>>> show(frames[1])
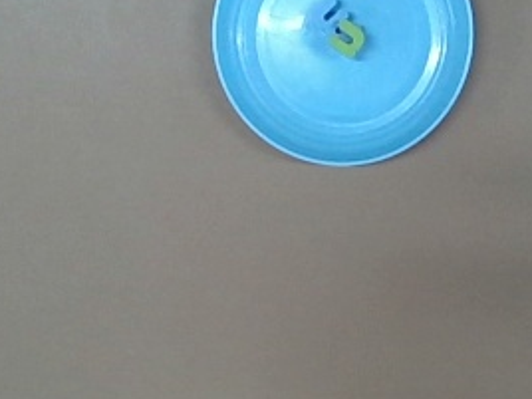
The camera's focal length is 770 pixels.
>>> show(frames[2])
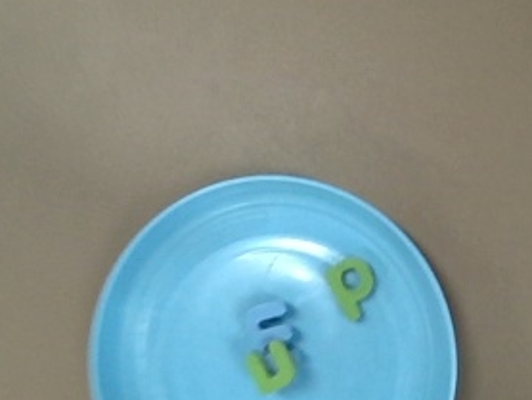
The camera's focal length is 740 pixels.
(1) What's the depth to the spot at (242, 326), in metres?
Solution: approximately 0.422m
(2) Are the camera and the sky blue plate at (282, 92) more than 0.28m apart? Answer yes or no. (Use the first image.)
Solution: yes
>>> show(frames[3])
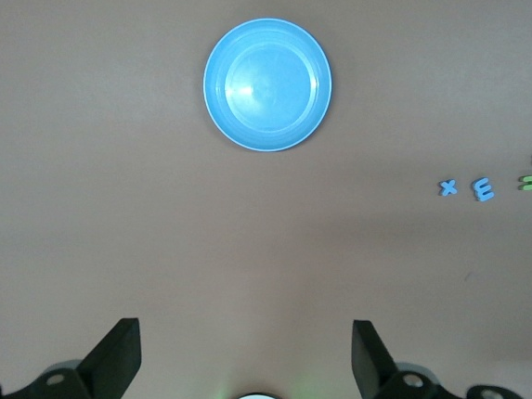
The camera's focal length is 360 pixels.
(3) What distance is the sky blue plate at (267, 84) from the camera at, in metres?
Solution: approximately 0.580m
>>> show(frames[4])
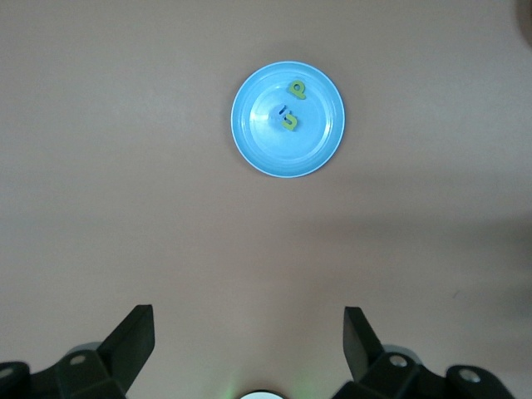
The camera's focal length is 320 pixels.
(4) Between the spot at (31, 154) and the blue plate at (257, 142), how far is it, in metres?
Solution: approximately 0.441m
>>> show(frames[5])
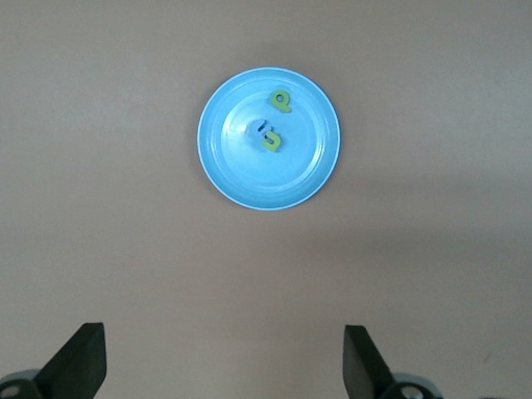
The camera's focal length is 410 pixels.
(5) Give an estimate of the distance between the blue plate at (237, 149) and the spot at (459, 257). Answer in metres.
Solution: approximately 0.374m
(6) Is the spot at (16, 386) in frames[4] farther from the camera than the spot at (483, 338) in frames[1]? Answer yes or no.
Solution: no
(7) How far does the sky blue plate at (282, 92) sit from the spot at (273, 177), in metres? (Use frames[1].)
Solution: approximately 0.071m
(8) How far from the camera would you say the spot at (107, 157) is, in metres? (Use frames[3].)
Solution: approximately 0.622m
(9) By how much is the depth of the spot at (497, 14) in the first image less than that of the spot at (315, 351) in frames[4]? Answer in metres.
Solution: 0.096m
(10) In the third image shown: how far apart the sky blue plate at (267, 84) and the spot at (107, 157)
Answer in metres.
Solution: approximately 0.302m
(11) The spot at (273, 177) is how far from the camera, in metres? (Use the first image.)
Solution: approximately 0.635m
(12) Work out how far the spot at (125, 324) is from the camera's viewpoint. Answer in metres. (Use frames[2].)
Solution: approximately 0.426m
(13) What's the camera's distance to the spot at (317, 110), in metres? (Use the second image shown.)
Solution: approximately 0.429m
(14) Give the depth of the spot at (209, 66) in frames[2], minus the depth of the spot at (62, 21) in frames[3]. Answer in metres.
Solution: -0.133m
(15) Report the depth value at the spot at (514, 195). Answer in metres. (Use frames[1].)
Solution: approximately 0.617m
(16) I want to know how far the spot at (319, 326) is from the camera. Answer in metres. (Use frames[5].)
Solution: approximately 0.638m
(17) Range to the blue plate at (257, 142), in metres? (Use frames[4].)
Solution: approximately 0.594m
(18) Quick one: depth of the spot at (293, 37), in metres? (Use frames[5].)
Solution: approximately 0.573m
